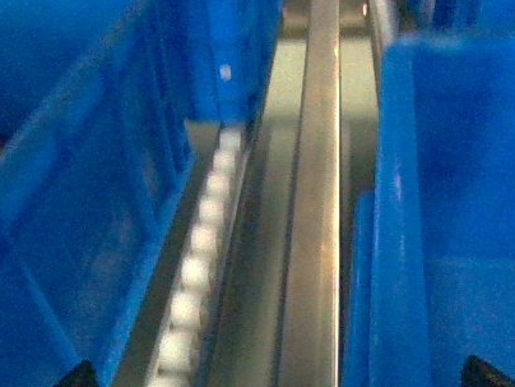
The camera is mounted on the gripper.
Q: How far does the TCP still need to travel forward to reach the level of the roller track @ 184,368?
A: 18.6 cm.
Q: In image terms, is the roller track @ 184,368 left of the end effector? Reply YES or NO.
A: YES.
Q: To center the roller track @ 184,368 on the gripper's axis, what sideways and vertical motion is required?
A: 4.1 cm to the left / 16.5 cm down.
